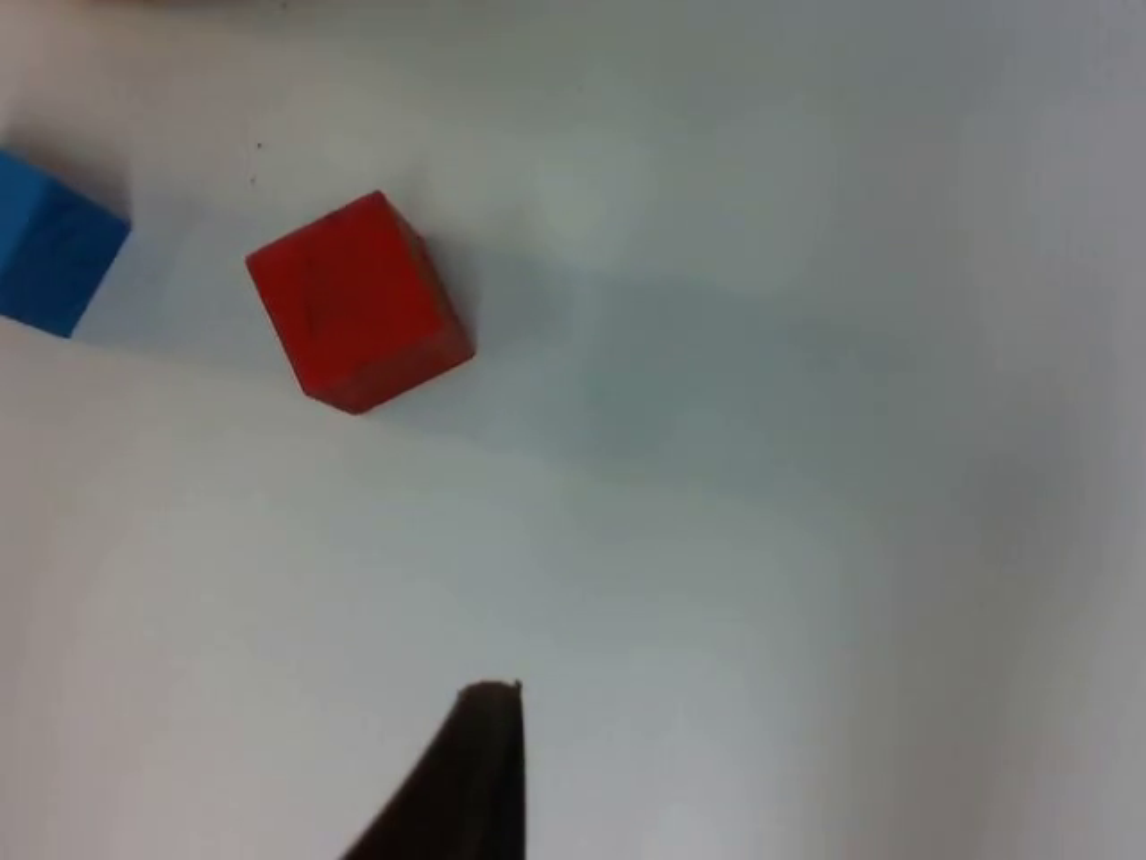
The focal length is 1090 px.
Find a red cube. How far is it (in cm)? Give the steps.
Location: (355, 300)
Opposite edges: (316, 221), (402, 392)
Span in pixels = sqrt((402 - 316)^2 + (392 - 221)^2) = 191 px
Real span: about 6.4 cm
Distance from the camera = focal length * real span / span in pixels = 1090 * 6.4 / 191 = 36.5 cm
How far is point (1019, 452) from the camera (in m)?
0.355
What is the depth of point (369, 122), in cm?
39.9
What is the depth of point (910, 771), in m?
0.348
